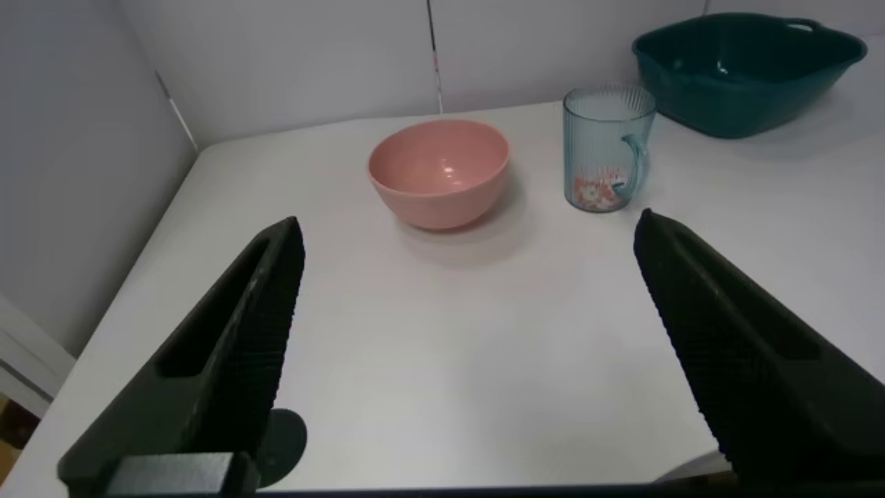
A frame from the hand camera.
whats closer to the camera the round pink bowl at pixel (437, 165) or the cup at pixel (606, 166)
cup

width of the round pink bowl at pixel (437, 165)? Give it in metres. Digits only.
0.140

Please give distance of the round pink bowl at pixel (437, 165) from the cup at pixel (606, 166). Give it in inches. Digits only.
7.4

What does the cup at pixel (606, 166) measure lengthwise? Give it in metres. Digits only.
0.125

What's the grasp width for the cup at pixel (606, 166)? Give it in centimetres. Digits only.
7.4

